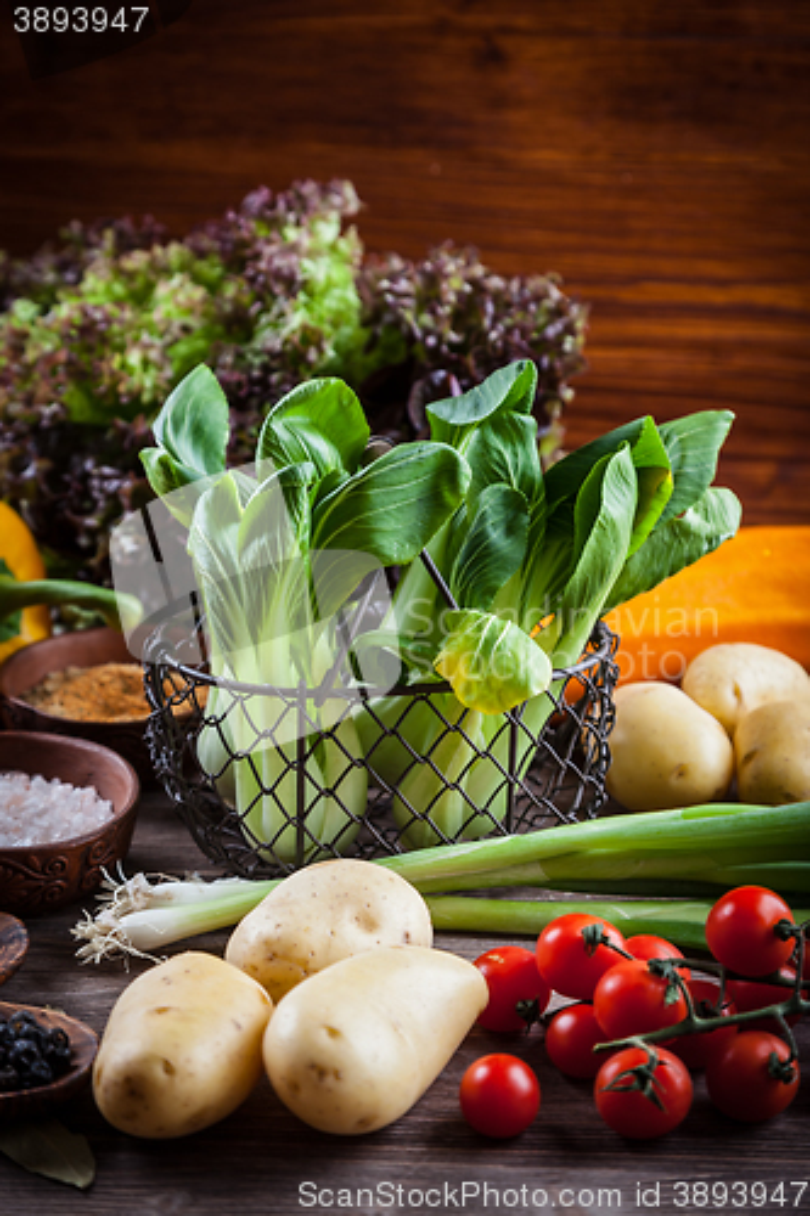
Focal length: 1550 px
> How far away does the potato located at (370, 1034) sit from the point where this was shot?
45.5 centimetres
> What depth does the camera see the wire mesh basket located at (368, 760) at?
58.2 centimetres
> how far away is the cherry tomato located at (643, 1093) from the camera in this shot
45.0 centimetres
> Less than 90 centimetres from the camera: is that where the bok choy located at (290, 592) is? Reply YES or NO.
YES
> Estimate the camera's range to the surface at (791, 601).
82.0 centimetres
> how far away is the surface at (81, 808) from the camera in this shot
59.9 centimetres
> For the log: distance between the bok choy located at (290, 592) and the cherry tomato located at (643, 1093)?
20.5 centimetres
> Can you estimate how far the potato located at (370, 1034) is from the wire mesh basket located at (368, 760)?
14.5 centimetres
